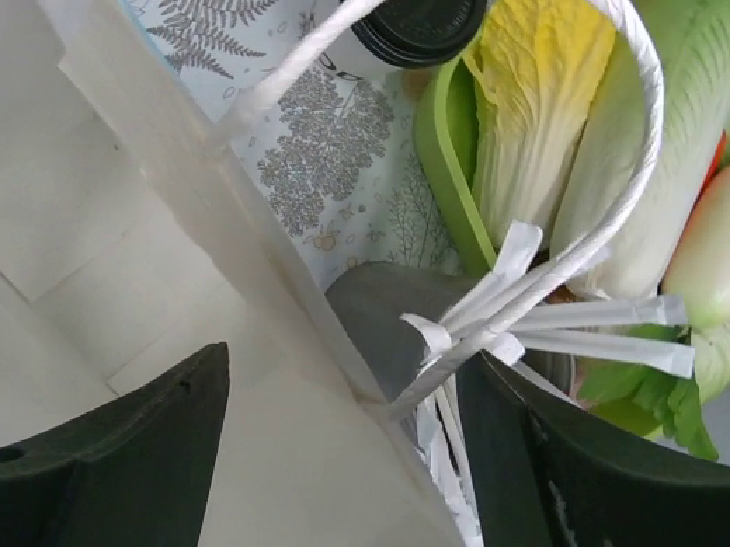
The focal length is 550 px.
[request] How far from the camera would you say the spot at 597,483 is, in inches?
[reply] ~2.6 inches
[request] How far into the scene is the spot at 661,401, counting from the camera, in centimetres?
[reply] ~40.3 centimetres
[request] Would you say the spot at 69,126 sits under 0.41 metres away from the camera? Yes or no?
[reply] Yes
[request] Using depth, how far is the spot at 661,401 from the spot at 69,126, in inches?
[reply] ~17.3 inches
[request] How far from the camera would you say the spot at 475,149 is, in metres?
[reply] ~0.440 metres
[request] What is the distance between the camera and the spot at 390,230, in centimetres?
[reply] ~42.8 centimetres
